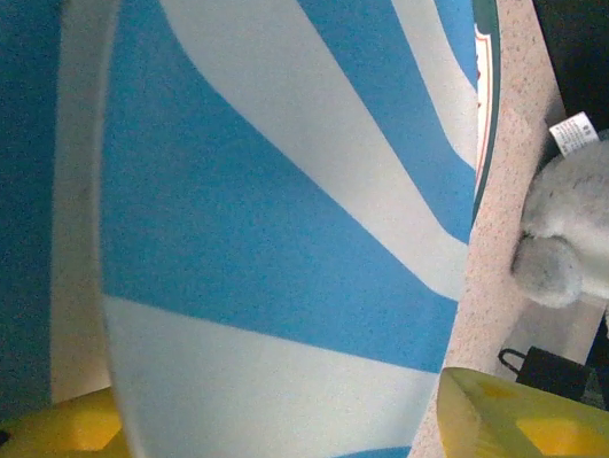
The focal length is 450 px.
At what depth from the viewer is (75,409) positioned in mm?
72

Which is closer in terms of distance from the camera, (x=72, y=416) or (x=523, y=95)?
(x=72, y=416)

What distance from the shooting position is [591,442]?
6.4cm

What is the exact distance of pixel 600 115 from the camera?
0.353 meters

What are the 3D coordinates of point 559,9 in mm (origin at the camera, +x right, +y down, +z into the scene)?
(162, -139, 276)

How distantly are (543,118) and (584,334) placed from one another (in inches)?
19.05

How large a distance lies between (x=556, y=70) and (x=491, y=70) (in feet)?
0.555

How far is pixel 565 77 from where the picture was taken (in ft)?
1.084

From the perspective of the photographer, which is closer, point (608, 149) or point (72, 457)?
point (72, 457)

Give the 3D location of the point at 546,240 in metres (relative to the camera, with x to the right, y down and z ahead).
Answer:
(0.192, 0.009, 0.347)

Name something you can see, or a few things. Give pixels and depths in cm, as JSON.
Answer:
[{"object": "grey plush toy", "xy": [604, 237], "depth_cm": 31.6}]

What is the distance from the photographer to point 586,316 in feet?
2.140

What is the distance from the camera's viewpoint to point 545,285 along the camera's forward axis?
34.0cm

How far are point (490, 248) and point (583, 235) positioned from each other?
0.072 meters

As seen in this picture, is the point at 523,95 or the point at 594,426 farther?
the point at 523,95

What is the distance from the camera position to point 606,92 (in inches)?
12.85

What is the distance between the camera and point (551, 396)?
0.074m
